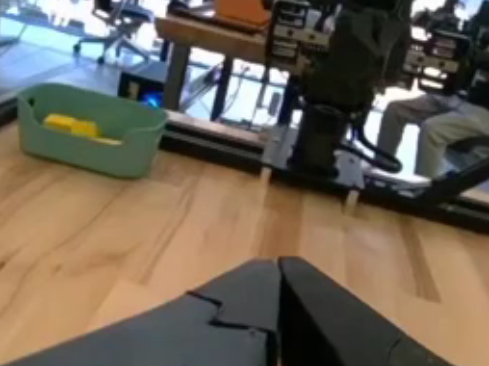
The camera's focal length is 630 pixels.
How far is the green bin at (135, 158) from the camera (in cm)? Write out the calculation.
Actual span ≈ 14.8 cm
Edges: (19, 111), (157, 147)
Span in pixels = √((157 − 19)² + (147 − 111)²) = 143 px
Distance = focal length × actual span / span in pixels = 630 × 14.8 / 143 = 65.2 cm
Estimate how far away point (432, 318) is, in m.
0.520
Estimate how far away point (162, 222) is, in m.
0.579
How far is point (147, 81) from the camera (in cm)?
278.9
